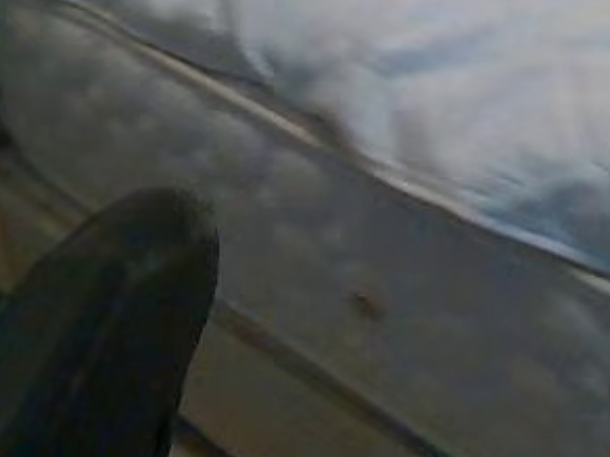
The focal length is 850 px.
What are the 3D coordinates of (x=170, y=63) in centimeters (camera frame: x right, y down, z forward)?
(-10.5, -12.9, 67.4)

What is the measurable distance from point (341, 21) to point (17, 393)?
54.3 cm

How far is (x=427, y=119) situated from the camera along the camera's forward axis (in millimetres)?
519

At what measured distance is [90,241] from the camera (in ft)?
0.278

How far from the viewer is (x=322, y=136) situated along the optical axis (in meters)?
0.578

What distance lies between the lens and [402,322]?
604 mm

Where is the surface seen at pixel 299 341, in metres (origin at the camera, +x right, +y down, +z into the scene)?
(-0.003, 0.092, 0.712)

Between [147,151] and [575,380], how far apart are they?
1.344 feet

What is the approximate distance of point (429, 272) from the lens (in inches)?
21.94

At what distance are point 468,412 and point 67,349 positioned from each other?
560mm

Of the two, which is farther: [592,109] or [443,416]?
[443,416]

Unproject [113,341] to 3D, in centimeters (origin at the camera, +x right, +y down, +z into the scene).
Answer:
(-1.5, 0.9, 7.3)

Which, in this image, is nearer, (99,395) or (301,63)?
(99,395)

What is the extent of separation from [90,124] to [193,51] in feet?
0.586

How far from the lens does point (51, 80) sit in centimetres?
80.8

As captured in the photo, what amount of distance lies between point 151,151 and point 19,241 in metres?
0.379

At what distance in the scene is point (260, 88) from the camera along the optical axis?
0.623m

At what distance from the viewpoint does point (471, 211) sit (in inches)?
19.30

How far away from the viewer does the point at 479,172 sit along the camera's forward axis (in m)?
0.491

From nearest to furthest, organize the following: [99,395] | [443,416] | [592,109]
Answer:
[99,395]
[592,109]
[443,416]

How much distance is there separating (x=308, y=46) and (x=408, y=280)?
0.577ft

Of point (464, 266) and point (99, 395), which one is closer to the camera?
point (99, 395)

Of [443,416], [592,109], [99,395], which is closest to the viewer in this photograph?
[99,395]
